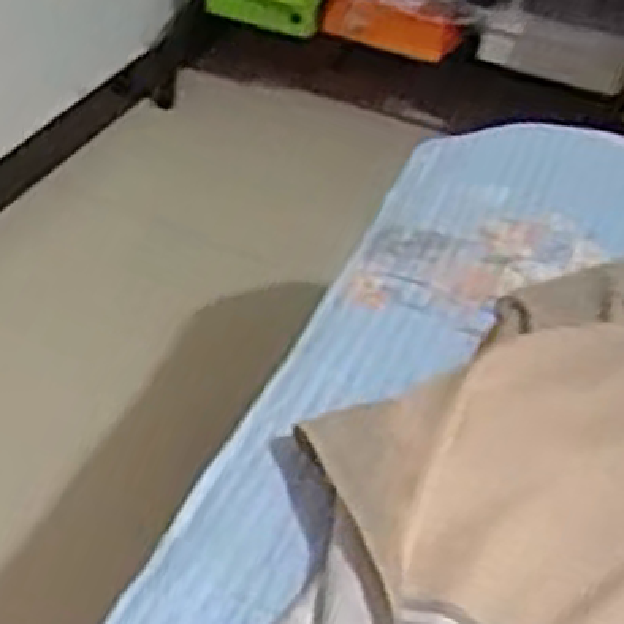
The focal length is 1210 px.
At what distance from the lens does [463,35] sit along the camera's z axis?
177.8 cm

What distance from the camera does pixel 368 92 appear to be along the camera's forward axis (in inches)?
76.87

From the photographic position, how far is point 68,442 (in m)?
1.736

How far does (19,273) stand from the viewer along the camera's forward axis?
183.8 cm

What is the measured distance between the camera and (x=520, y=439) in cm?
86.9

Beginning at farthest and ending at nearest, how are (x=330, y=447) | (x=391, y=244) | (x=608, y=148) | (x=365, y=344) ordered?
(x=608, y=148)
(x=391, y=244)
(x=365, y=344)
(x=330, y=447)

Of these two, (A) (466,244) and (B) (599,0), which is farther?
(B) (599,0)

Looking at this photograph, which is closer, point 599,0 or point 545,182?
point 545,182

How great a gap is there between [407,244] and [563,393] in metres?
0.222

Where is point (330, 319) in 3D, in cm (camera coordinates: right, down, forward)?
(1.4, 0.6, 99.4)

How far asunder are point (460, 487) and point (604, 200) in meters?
0.412

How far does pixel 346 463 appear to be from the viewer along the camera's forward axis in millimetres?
844

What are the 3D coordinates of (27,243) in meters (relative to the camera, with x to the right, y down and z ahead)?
(-0.450, -0.109, 1.891)

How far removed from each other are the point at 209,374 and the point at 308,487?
86.5 cm

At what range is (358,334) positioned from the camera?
981 mm

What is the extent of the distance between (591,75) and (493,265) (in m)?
0.774

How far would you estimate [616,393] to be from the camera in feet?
3.034

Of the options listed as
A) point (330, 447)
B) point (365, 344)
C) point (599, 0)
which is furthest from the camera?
point (599, 0)

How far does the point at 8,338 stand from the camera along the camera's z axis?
71.19 inches

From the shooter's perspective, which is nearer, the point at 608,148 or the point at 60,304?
the point at 608,148

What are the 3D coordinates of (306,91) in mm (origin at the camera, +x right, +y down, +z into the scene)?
(-9, -365, 1998)

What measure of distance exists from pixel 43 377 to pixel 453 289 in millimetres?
921

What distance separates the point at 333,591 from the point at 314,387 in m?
0.206
